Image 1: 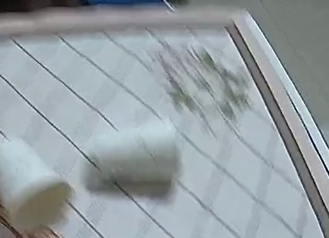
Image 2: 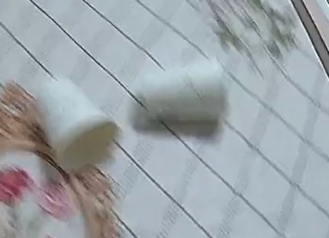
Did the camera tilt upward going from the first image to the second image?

no

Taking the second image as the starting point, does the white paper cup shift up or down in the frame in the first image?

down

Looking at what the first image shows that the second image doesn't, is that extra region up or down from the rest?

up

